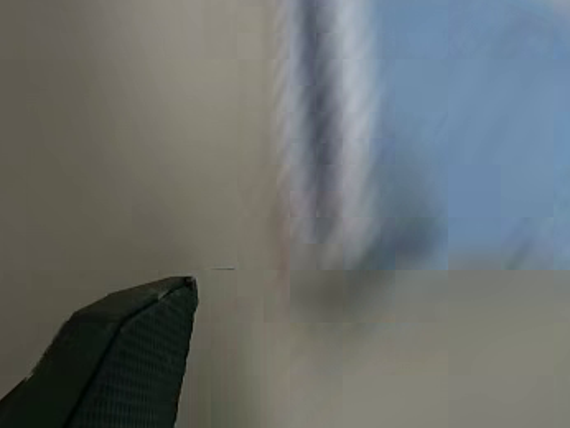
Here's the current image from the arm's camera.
Prompt: Which of the spot at pixel 364,331 and the spot at pixel 175,283 is at the greater distance from the camera? Answer in JSON.
Response: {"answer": "spot at pixel 364,331"}

Prompt: Estimate the distance from the camera to the spot at pixel 264,155. [millimetres] Answer in JSON.
Response: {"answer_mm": 141}

Prompt: What's the depth of the spot at pixel 303,349 in this frame in millimetres? Answer in JSON.
Response: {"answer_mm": 144}

Prompt: Say the depth of the spot at pixel 254,180. [millimetres] Answer in JSON.
Response: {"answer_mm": 138}

Prompt: Is the gap between the camera and the spot at pixel 292,227 smaller than 300 mm? Answer in JSON.
Response: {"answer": true}

Prompt: For this image, determine the depth of the spot at pixel 247,265. [millimetres] Answer in JSON.
Response: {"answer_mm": 133}

